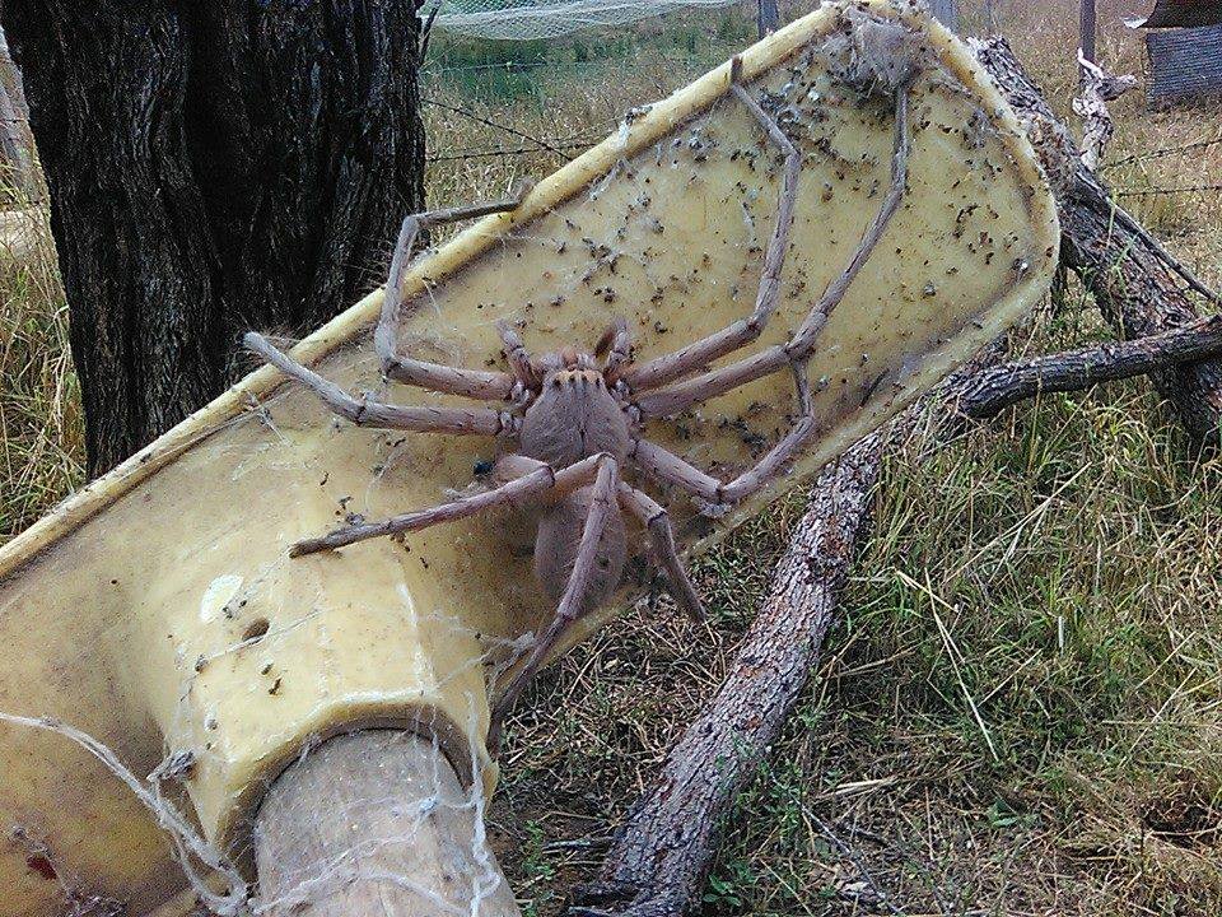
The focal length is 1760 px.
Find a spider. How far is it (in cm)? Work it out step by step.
Location: (601, 415)
Opposite edges: (290, 553), (901, 201)
Size in pixels = sqrt((901 - 290)^2 + (553 - 201)^2) = 705 px
Actual size: about 16.0 cm
Depth = focal length * actual size / size in pixels = 1760 * 16.0 / 705 = 39.9 cm
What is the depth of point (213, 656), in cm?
35.3
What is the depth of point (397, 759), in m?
0.331
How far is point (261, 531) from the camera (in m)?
0.373
